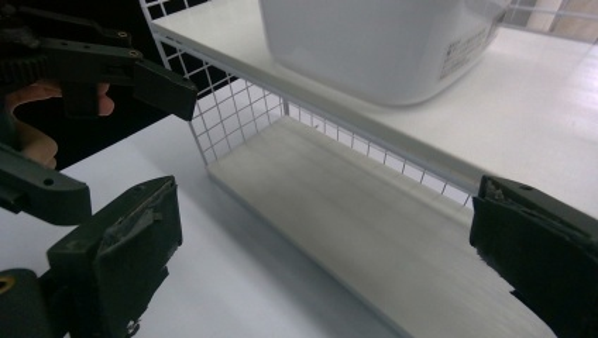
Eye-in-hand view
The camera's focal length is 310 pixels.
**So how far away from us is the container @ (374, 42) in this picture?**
14.2cm.

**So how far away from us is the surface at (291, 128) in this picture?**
46.1cm.

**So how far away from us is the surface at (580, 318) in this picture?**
6.3cm.

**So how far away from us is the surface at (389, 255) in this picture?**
30.4cm.

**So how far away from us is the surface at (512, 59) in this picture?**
18.6cm.

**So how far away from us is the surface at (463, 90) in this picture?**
16.7cm.

